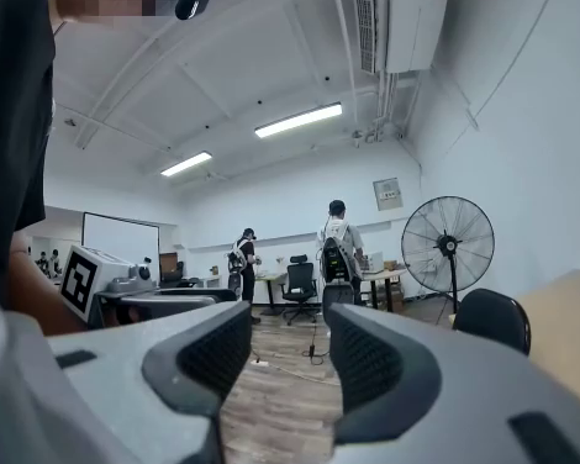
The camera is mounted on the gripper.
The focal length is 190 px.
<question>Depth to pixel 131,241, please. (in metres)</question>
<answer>Roughly 2.037 metres from the viewpoint.</answer>
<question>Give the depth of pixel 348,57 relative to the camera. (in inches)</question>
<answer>Depth: 55.2 inches.</answer>
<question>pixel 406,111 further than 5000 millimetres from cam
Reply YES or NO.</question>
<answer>NO.</answer>
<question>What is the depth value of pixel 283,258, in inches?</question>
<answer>Approximately 154.1 inches.</answer>
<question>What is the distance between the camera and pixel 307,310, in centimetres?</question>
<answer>It's about 346.9 centimetres away.</answer>
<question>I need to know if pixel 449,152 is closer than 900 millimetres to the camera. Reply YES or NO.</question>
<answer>NO.</answer>
